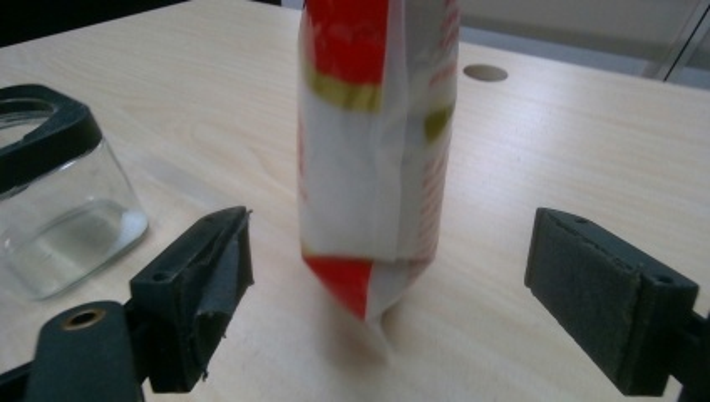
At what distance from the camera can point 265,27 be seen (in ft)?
1.690

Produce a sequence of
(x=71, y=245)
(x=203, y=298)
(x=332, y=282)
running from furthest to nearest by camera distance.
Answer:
(x=71, y=245)
(x=332, y=282)
(x=203, y=298)

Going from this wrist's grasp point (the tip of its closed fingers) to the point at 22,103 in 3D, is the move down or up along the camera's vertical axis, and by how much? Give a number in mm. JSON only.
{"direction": "up", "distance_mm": 57}

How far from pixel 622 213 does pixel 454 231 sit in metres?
0.106

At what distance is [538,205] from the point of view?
234mm

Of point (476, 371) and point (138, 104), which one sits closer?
point (476, 371)

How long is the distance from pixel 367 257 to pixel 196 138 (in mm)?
242

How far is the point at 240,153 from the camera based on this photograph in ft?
0.968

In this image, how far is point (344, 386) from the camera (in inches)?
6.29

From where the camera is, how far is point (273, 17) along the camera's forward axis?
0.546 meters

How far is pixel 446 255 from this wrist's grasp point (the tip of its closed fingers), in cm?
10.8

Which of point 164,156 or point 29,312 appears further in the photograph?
point 164,156

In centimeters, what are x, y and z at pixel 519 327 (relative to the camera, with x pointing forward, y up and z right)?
(17.5, -6.1, 8.0)

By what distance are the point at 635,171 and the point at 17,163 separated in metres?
0.351

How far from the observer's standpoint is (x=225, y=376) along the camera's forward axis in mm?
166

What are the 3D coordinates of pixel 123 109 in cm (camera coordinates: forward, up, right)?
(36.2, 9.1, -23.2)

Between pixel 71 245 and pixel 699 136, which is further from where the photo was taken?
pixel 699 136

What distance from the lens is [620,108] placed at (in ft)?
1.031

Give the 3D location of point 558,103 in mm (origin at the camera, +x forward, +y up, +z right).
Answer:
(326, 88, 184)

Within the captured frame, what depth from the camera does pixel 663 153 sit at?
266 mm

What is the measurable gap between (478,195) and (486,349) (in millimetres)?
107

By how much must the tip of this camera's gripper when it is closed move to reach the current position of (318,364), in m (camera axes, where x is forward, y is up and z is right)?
(0.055, -0.069, -0.025)

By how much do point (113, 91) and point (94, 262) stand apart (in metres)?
0.272

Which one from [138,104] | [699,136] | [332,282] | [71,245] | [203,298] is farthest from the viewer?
[138,104]

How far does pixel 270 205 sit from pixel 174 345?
7.36 inches

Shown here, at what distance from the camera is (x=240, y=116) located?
33.9 centimetres

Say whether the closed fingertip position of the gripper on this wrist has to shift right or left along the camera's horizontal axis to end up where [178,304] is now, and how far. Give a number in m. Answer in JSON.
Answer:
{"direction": "left", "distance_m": 0.039}
